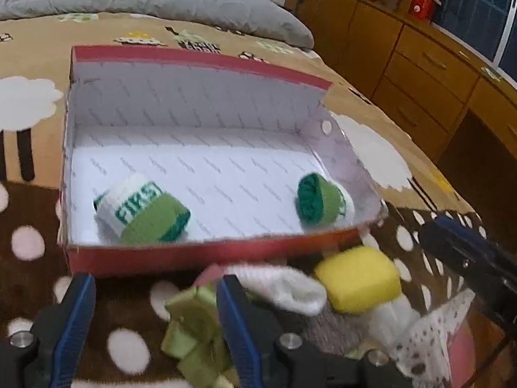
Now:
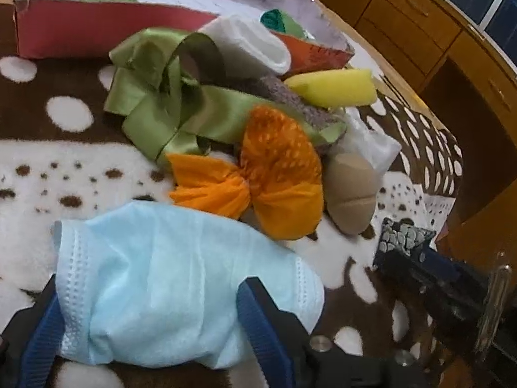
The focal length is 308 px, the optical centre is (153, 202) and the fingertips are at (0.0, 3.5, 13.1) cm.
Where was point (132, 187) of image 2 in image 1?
out of view
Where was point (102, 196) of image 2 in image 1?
out of view
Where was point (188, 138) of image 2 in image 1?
[228, 384]
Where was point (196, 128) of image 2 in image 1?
[237, 378]
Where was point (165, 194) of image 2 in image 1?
out of view
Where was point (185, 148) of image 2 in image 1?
out of view
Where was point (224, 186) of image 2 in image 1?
out of view
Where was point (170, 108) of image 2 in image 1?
[216, 359]
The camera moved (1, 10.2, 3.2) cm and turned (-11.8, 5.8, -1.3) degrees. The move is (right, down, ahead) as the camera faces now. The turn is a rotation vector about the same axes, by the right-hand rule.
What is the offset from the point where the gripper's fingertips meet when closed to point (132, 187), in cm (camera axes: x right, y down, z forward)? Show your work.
Same point in image 1: out of view, so can't triangulate
Depth by eye ≈ 14.5 cm
Right of the camera = (x - centre x) × depth / focal length = (132 - 153) × 14.5 / 308 = -1.0 cm
Down from the camera = (y - centre y) × depth / focal length = (187 - 202) × 14.5 / 308 = -0.7 cm
From the fingertips = (right, down, depth) - fingertips = (-1.0, -0.7, 14.5) - (0.0, 3.5, 13.1) = (-1.0, -4.2, 1.4) cm
Between the fingers? no
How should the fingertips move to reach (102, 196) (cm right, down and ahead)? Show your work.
Same point in image 1: out of view, so can't triangulate
Depth by eye ≈ 13.8 cm
Right of the camera = (x - centre x) × depth / focal length = (102 - 153) × 13.8 / 308 = -2.3 cm
Down from the camera = (y - centre y) × depth / focal length = (196 - 202) × 13.8 / 308 = -0.3 cm
From the fingertips = (right, down, depth) - fingertips = (-2.3, -0.3, 13.8) - (0.0, 3.5, 13.1) = (-2.3, -3.8, 0.7) cm
Between the fingers? no
